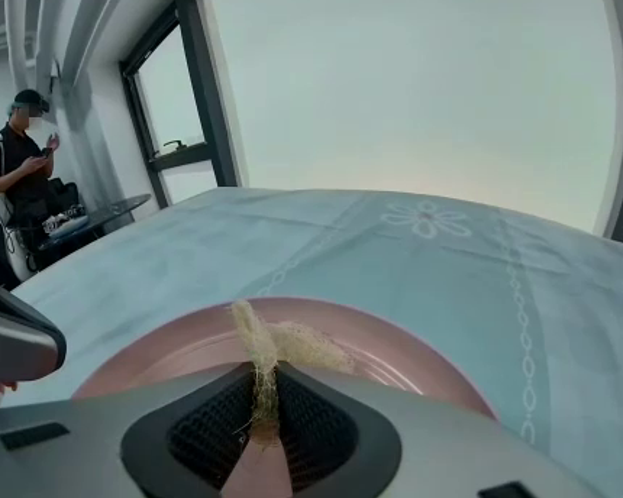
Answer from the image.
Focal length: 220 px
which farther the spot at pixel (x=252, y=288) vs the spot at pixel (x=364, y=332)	the spot at pixel (x=252, y=288)
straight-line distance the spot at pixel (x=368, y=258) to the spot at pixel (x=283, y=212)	0.233 m
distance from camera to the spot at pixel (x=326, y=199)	0.498 m
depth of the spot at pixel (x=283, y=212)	0.445 m
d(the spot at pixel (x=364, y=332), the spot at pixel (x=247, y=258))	0.197 m
